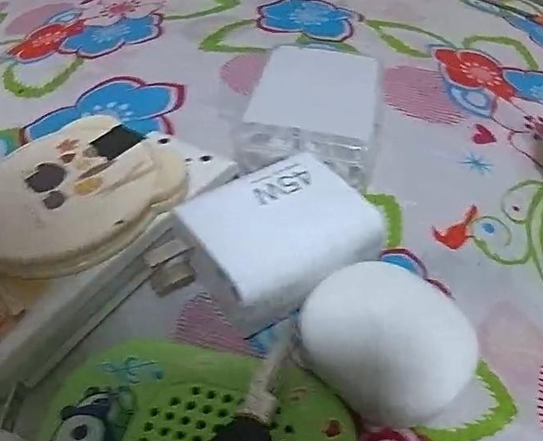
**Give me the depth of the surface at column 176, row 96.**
approximately 10.2 in

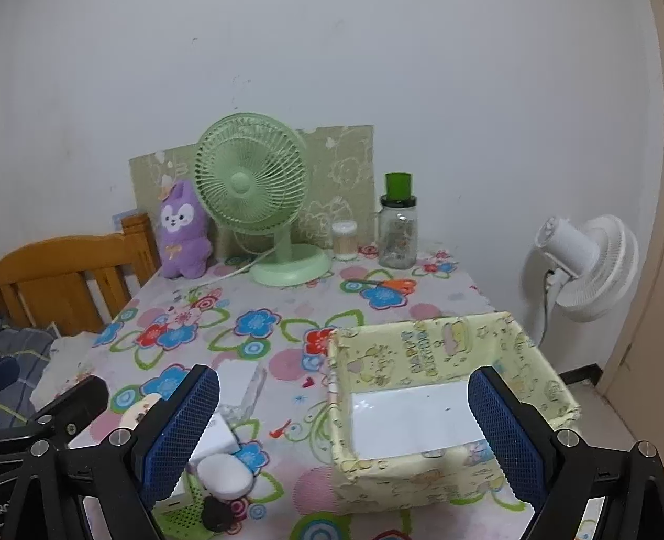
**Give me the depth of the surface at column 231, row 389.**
approximately 13.2 in

